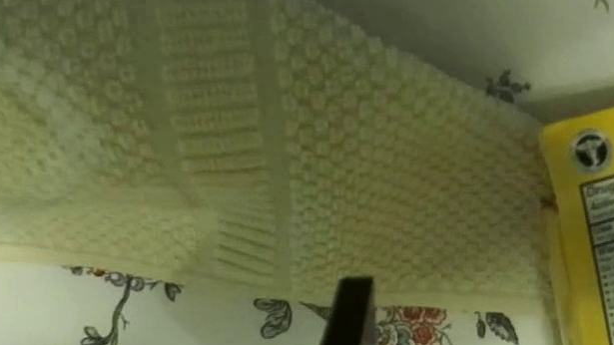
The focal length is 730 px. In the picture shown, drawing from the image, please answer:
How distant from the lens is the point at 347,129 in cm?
17.8

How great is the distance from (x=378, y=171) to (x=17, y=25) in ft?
0.282

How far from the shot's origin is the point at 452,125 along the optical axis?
0.601 feet

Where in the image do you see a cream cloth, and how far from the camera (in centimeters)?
(394, 176), 19.1 centimeters

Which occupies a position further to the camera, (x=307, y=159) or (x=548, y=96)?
(x=548, y=96)

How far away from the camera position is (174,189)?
194 millimetres

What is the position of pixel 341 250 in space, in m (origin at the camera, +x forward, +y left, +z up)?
(0.210, -0.010, -0.022)

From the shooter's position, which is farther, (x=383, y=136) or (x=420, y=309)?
(x=420, y=309)

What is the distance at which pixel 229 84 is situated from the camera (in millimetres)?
173

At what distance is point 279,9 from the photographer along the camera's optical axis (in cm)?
16.8

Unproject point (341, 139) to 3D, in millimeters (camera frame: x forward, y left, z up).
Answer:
(179, -9, 8)

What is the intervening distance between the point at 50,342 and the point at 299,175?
0.406 feet

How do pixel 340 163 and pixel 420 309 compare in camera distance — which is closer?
pixel 340 163

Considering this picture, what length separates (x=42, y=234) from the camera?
24.0 centimetres

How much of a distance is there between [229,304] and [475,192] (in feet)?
0.308

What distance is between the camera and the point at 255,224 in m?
0.209

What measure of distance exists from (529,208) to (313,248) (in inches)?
2.47

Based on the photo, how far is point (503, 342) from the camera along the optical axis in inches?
9.03
